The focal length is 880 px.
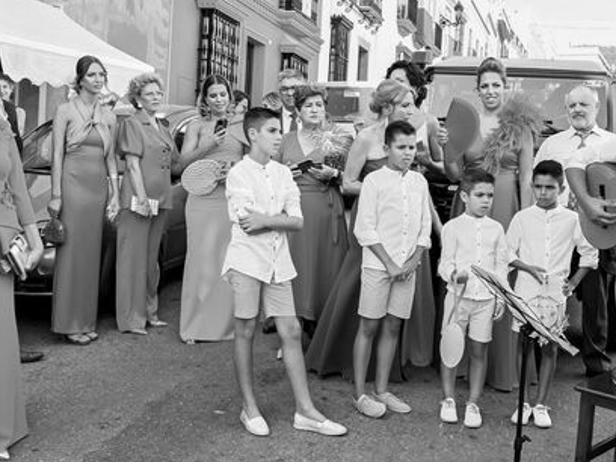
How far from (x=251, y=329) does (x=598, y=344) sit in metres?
2.68

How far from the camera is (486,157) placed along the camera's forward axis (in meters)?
5.86

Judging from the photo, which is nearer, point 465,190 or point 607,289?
point 465,190

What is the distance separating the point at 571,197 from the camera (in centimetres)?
575

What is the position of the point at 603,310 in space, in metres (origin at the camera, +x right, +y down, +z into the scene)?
(2.07, 0.56, 6.21)

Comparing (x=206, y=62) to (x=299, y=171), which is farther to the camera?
(x=206, y=62)

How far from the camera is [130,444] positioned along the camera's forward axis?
4.58 metres

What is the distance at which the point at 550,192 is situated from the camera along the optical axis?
5.34 metres

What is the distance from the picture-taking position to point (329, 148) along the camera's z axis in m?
6.38

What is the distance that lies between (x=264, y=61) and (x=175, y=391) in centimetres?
1682

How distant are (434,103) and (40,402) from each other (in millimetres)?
5454

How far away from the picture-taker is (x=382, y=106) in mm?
5845

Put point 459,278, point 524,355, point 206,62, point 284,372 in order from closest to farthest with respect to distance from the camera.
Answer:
point 524,355, point 459,278, point 284,372, point 206,62

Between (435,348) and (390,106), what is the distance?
1684mm

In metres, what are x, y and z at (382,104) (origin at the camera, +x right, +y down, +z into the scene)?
(0.49, -0.83, 5.84)

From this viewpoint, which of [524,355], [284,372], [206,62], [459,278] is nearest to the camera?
[524,355]

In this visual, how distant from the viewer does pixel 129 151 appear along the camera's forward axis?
276 inches

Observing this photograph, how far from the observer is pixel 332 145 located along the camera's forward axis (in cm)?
640

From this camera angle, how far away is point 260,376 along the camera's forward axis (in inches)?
236

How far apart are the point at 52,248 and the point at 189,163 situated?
1271mm

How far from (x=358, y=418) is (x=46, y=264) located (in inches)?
115

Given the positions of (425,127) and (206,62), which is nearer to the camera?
(425,127)

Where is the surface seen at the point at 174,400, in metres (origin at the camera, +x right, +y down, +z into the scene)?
(-0.82, 1.04, 5.39)
